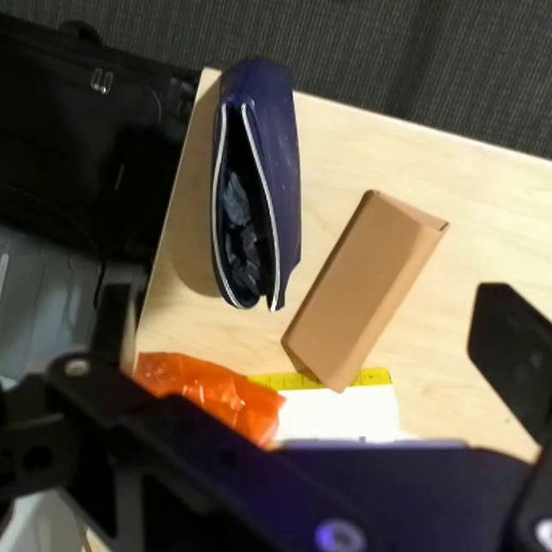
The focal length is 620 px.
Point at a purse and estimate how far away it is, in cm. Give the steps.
Location: (274, 169)
Endpoints: (255, 58), (255, 305)
Span in the image = 305 − 58 = 247 px
Physical span ≈ 19.0 cm
Distance = focal length × physical span ÷ span in the image = 620 × 19.0 ÷ 247 = 47.7 cm
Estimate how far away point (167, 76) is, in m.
1.121
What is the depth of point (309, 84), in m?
1.229
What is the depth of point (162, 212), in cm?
116.5
